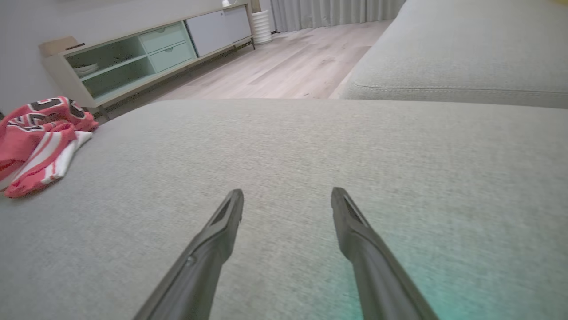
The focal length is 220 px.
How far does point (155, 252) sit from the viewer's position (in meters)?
0.15

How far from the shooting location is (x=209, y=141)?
9.91 inches

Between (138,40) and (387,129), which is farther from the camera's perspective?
(138,40)

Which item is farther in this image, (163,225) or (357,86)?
(357,86)

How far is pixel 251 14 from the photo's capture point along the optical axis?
252.6cm

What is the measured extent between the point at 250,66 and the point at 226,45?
0.48 m

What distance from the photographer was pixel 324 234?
12.8 centimetres

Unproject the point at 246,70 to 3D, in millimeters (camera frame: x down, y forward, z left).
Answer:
(-972, 1977, 338)

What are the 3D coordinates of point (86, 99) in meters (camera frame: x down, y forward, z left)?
(-0.532, 1.443, 1.346)

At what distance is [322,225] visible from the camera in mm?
132

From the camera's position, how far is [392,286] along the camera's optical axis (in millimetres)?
60

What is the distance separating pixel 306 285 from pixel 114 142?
1.169 feet

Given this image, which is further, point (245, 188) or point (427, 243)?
point (245, 188)

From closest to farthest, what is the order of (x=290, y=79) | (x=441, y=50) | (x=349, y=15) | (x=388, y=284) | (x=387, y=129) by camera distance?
(x=388, y=284) → (x=387, y=129) → (x=441, y=50) → (x=290, y=79) → (x=349, y=15)

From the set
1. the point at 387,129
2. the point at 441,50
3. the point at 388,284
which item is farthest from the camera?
the point at 441,50

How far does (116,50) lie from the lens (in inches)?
64.47

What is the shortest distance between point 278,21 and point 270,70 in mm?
2132

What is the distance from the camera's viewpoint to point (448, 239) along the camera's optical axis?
0.11 meters

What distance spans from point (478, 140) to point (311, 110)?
0.17 metres

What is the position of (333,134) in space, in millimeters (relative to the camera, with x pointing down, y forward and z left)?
(-41, 210, -47)

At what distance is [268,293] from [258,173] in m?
0.10

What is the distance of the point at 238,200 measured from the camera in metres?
0.10

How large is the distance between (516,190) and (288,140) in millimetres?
167
